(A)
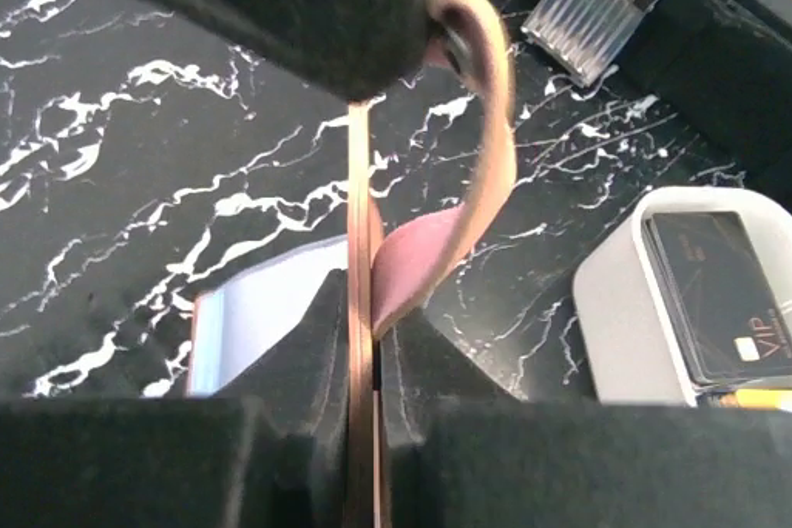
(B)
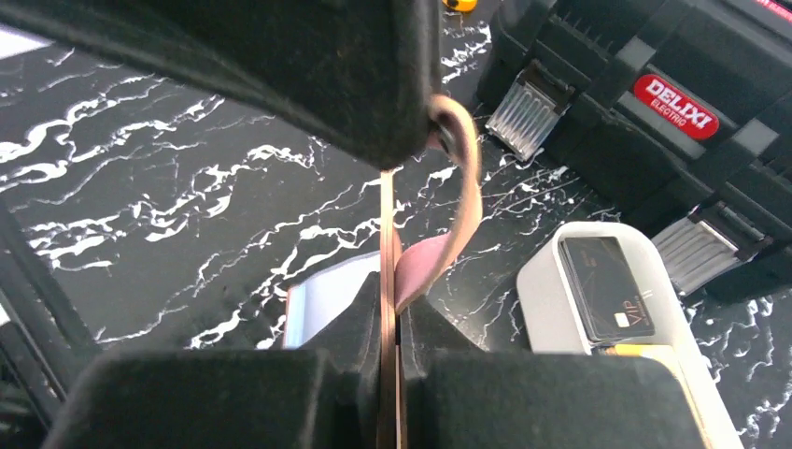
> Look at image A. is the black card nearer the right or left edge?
right
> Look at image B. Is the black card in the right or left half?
right
